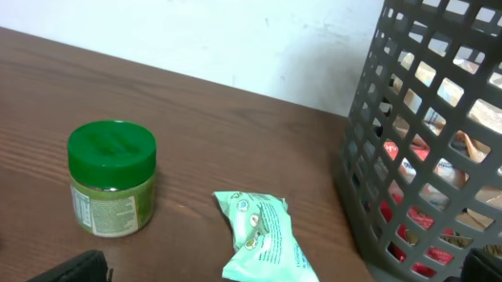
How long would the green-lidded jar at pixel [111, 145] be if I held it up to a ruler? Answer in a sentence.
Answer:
The object referred to as the green-lidded jar at pixel [111, 145] is roughly 9.9 cm long.
